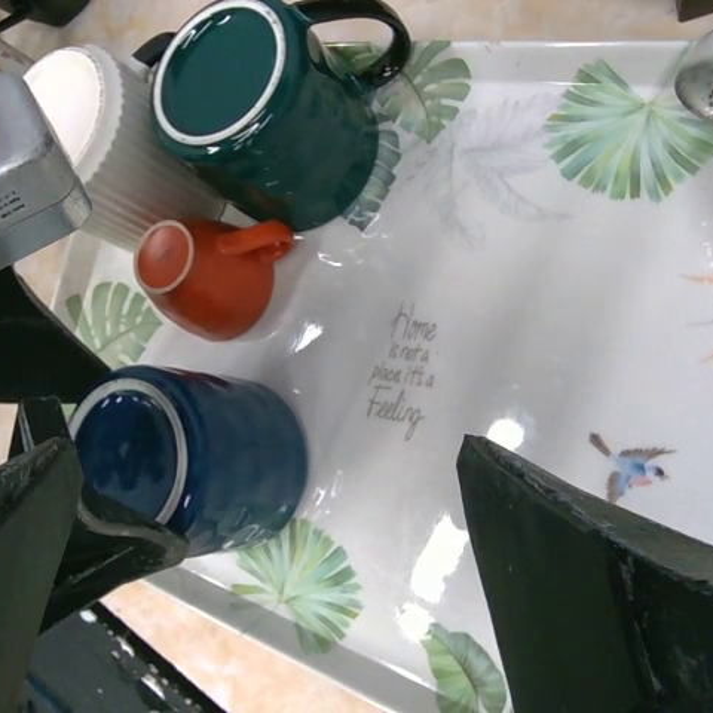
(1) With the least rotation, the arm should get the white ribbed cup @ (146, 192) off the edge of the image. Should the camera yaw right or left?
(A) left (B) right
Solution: B
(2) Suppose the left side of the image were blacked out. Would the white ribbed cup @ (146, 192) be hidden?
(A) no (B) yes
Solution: B
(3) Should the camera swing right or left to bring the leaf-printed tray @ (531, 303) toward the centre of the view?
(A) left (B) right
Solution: B
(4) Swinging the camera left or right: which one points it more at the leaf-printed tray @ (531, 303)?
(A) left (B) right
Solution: B
